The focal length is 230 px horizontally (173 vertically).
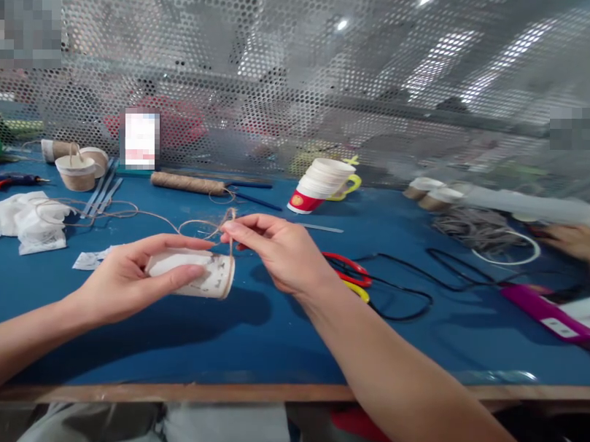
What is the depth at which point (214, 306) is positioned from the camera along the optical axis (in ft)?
0.895

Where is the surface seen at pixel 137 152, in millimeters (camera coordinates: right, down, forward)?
(-366, -230, 479)

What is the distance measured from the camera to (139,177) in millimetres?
447

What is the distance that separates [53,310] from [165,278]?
91 mm

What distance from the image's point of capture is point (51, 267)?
0.636ft

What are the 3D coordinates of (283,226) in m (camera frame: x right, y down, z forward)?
(-0.012, 0.007, 0.240)

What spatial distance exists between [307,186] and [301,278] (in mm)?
340

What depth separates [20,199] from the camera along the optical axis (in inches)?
8.67

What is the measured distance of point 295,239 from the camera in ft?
0.756

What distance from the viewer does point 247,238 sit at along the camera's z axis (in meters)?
0.222

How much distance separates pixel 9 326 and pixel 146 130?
567mm

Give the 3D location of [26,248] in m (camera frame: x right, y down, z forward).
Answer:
(-0.330, 0.050, 0.190)

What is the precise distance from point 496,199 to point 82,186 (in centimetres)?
106.1

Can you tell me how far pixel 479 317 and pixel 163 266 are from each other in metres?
0.465

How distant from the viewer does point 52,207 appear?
227 mm

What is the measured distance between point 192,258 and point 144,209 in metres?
0.256

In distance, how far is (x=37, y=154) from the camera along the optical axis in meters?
0.360

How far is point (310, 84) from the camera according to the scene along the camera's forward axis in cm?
273.2
